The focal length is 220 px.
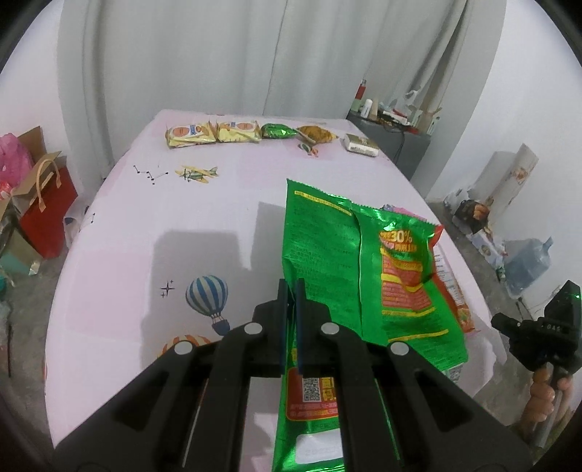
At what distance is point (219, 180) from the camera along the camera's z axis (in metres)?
0.316

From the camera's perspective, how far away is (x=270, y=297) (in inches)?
8.23

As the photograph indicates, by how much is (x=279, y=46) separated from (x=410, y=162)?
3.335 ft

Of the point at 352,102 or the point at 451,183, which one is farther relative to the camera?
the point at 451,183

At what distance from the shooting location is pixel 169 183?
293mm

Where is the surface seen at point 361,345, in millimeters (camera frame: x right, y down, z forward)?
(24, 40, 68)

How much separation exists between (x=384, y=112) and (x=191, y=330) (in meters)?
1.345

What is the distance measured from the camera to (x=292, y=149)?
0.428 m

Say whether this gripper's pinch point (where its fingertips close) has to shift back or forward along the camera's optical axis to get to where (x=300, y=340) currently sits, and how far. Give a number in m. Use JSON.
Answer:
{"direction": "back", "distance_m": 0.054}

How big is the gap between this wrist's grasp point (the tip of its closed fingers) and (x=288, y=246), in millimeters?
38

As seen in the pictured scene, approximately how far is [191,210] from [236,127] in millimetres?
230

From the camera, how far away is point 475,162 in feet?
3.908

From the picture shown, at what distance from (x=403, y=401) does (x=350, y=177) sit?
387 mm

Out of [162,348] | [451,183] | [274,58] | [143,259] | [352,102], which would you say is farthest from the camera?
[451,183]

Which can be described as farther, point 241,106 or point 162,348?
point 241,106

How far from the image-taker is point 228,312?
19.0 cm

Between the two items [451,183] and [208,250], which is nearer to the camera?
[208,250]

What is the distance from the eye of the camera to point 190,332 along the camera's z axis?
16.8cm

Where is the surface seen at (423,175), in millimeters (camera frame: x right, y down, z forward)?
(931, -392, 1347)

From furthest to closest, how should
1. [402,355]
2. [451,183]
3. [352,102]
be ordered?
[451,183], [352,102], [402,355]

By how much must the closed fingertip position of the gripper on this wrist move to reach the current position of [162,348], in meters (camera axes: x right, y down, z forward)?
(-0.111, 0.066, 0.020)

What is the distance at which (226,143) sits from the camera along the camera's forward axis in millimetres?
399

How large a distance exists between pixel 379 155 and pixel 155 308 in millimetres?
552

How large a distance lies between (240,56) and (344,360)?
100.6 cm

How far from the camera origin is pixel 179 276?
0.203m

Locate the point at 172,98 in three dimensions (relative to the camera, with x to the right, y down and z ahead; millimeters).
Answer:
(-512, -574, 739)

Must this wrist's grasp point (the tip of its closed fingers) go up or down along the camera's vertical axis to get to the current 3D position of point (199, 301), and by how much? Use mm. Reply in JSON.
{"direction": "down", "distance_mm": 30}
